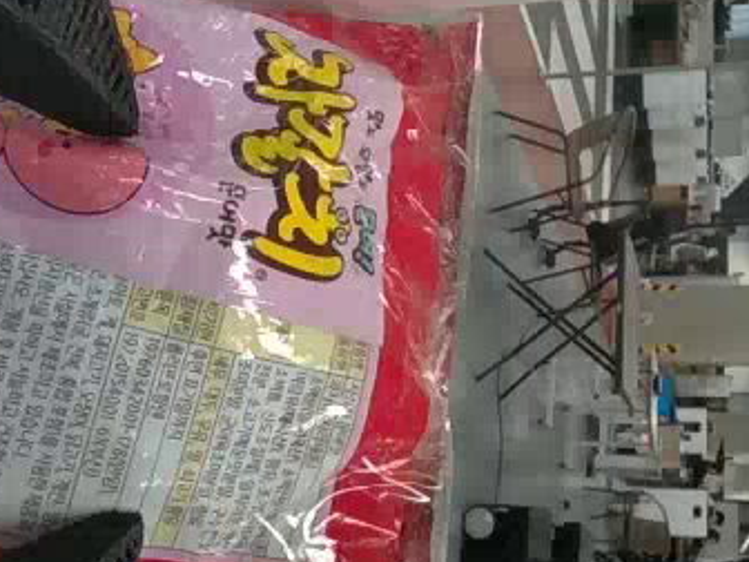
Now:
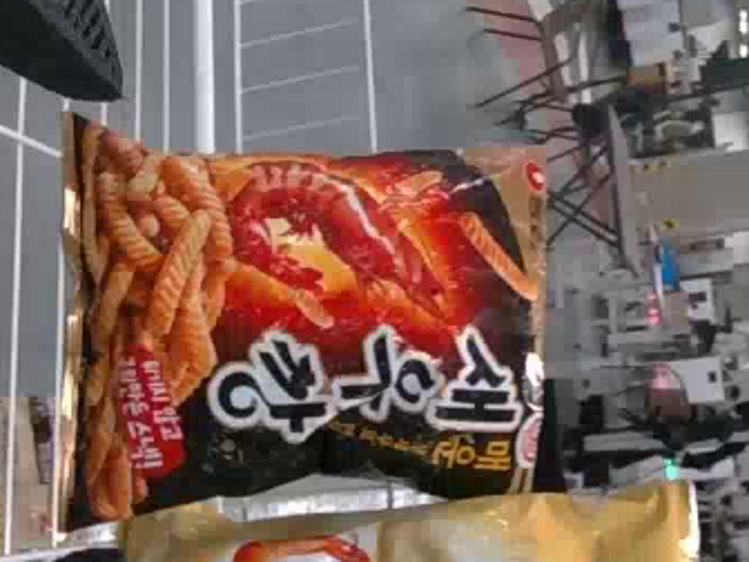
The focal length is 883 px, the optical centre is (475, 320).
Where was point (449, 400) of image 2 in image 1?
out of view
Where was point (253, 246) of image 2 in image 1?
out of view
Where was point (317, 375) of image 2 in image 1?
out of view
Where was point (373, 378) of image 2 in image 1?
out of view
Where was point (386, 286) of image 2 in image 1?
out of view
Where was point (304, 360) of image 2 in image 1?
out of view
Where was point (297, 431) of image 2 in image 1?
out of view
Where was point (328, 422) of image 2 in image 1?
out of view
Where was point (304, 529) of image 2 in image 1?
out of view
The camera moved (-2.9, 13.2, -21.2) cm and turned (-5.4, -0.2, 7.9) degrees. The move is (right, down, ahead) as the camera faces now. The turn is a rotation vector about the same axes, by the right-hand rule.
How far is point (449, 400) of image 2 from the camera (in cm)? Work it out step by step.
Same point in image 1: out of view, so can't triangulate
Estimated depth ≈ 35.9 cm
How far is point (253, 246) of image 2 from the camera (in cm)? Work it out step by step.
Same point in image 1: out of view, so can't triangulate
Estimated depth ≈ 34.9 cm
